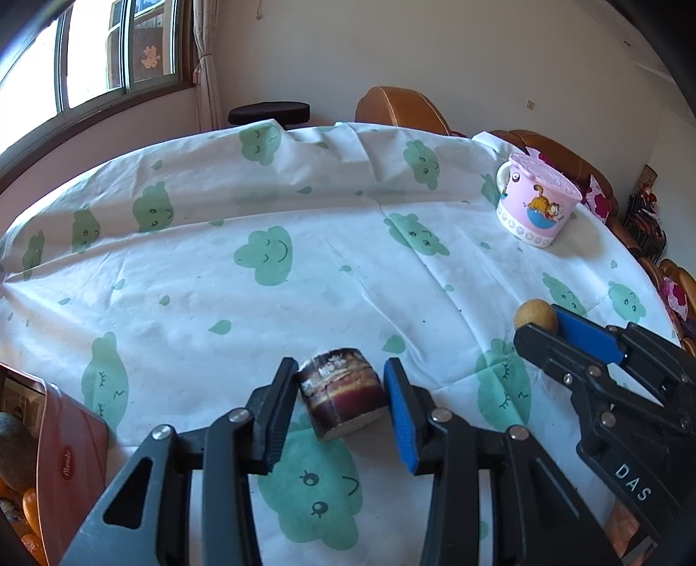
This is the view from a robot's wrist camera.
- depth at the spot at (x=247, y=166) (inches): 8.6
- the spot at (x=152, y=223) depth value (inches): 7.7
- measured depth of the spot at (x=428, y=498) (inches): 3.6
- 3D dist the spot at (x=513, y=193) to the spot at (x=186, y=458) (inches): 13.5
- lens-to-spot at (x=513, y=193) distance (inches): 9.3
- nearer to lens (the spot at (x=186, y=458) / the spot at (x=287, y=107)): spot at (x=186, y=458)
